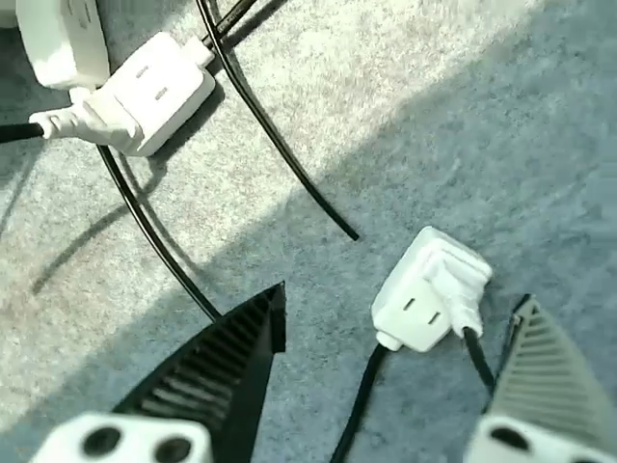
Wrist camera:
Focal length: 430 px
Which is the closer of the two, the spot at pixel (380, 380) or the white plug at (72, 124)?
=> the white plug at (72, 124)
